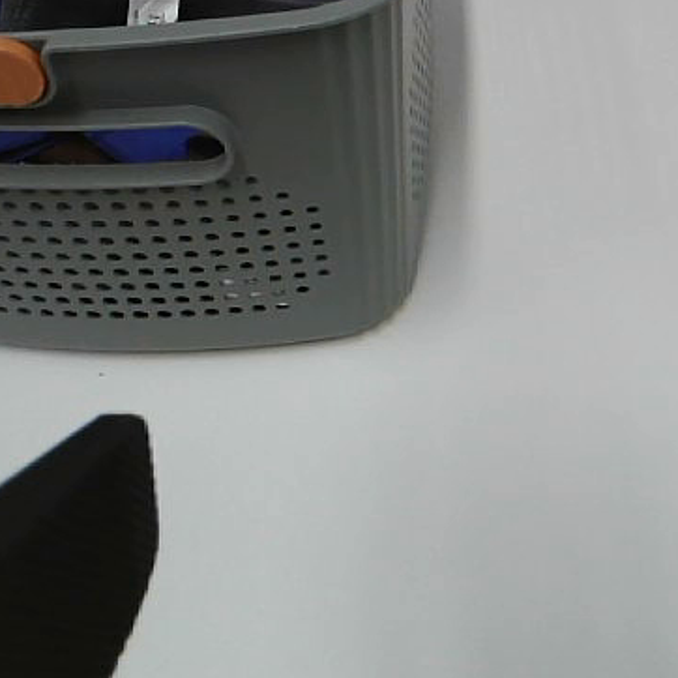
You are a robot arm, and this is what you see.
Turning the camera which way, left or right, would succeed in moving the small white tag at (165,8) toward the centre of the frame?
Answer:
Left.
Suppose a check flags an error unless the small white tag at (165,8) sits right of the gripper from the camera's view. Would the check pass?
Answer:
No.
